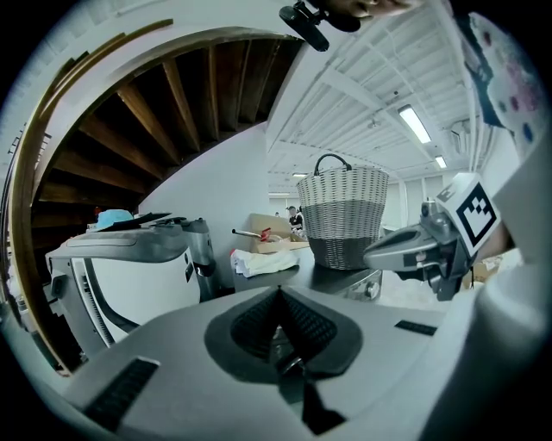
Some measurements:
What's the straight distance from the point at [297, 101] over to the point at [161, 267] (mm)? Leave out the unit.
1883
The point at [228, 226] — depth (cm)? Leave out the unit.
165
